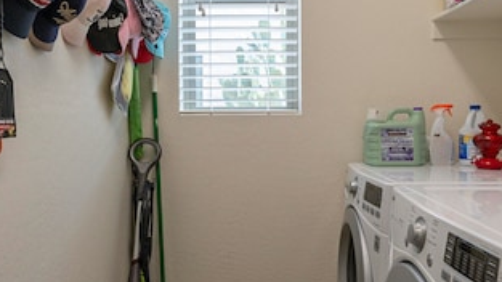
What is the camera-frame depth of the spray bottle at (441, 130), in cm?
205.5
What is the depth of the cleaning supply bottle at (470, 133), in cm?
205.7
